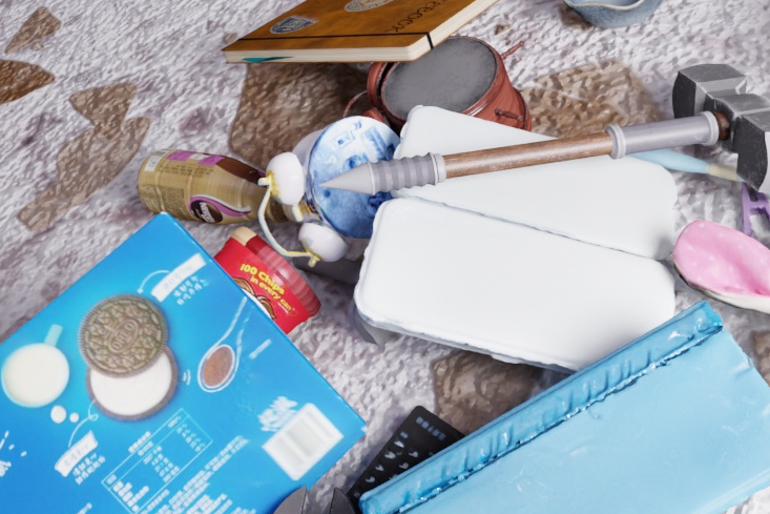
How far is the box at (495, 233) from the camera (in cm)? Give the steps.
Edges: (374, 217), (675, 294)
Real size ~ 21.0 cm
Size in pixels = sqrt((675 - 374)**2 + (294 - 217)**2) = 311 px
Focal length ~ 960 px
Depth = focal length * real size / size in pixels = 960 * 21.0 / 311 = 64.8 cm
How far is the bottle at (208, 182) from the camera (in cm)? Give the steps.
Edges: (139, 197), (299, 219)
Real size ~ 13.5 cm
Size in pixels = sqrt((299 - 139)**2 + (219 - 197)**2) = 162 px
Depth = focal length * real size / size in pixels = 960 * 13.5 / 162 = 80.0 cm
